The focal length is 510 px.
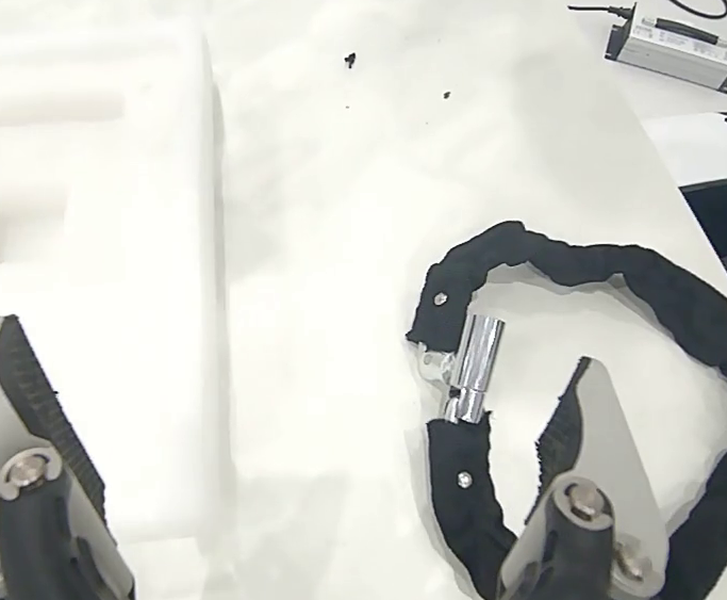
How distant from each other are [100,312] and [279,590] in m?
0.149

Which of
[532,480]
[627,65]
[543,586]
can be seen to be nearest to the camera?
[543,586]

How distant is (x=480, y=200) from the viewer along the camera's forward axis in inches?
12.76

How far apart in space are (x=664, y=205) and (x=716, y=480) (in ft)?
0.558

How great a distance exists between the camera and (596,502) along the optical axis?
0.275 feet

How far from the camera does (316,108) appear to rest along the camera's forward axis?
0.353 metres

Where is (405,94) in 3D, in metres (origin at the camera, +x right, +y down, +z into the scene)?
(0.028, -0.142, 0.366)

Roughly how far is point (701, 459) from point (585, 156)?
0.197 m

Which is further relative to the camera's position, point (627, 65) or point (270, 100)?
point (627, 65)

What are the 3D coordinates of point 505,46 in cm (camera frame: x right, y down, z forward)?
(10.5, -18.8, 39.8)

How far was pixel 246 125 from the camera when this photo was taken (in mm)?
340

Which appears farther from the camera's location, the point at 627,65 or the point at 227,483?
the point at 627,65

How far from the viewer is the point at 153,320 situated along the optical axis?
0.735 feet

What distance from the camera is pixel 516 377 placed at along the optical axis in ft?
0.880

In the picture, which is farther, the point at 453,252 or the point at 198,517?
the point at 453,252

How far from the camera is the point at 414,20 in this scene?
0.406 m

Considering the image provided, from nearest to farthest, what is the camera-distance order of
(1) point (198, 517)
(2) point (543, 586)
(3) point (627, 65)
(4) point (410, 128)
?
(2) point (543, 586)
(1) point (198, 517)
(4) point (410, 128)
(3) point (627, 65)

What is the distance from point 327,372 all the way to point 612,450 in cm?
17.6

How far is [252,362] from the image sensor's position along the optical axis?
0.259 metres

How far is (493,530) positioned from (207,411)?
131mm

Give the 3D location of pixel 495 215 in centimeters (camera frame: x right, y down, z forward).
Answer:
(7.9, -5.0, 31.9)

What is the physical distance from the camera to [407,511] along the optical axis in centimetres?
23.0
